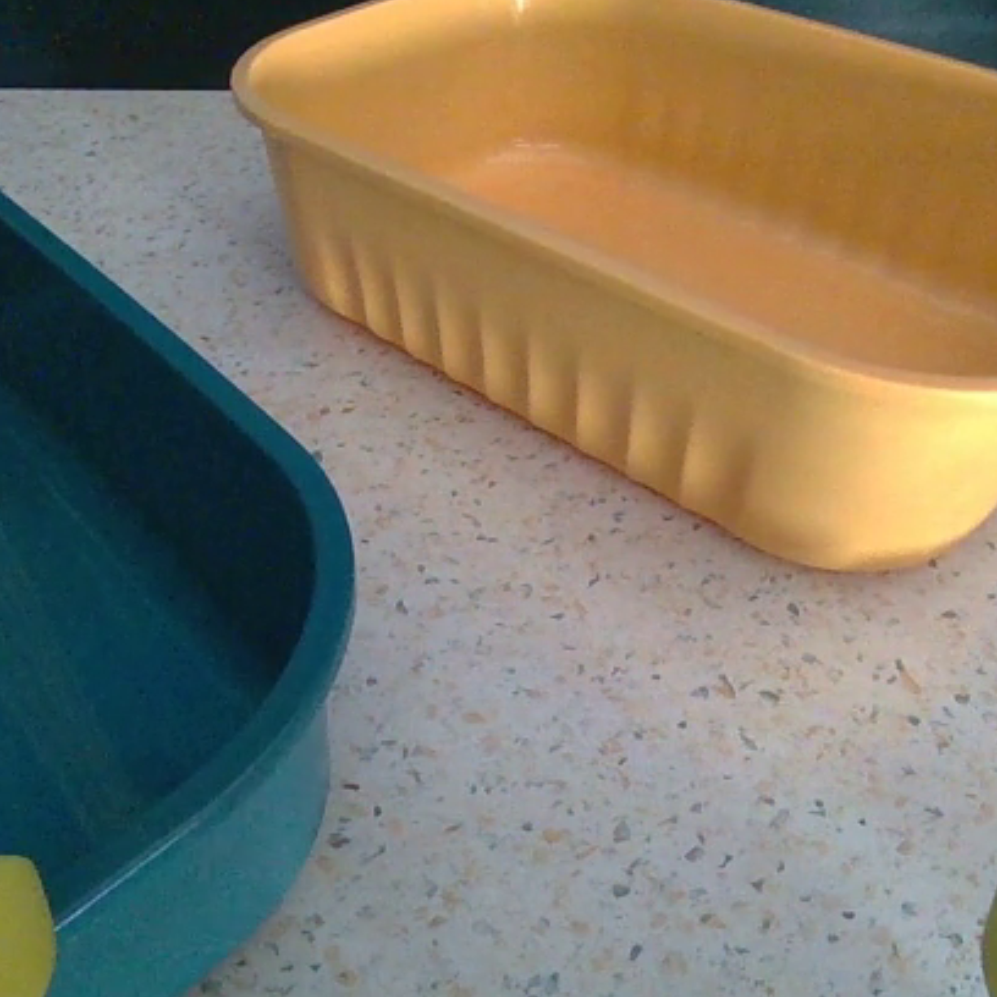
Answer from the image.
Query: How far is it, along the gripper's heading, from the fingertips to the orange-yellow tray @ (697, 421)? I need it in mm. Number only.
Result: 131
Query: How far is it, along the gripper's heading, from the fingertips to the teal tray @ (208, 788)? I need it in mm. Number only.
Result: 21
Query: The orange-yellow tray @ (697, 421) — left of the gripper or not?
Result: no
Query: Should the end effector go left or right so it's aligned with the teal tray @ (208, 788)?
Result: left
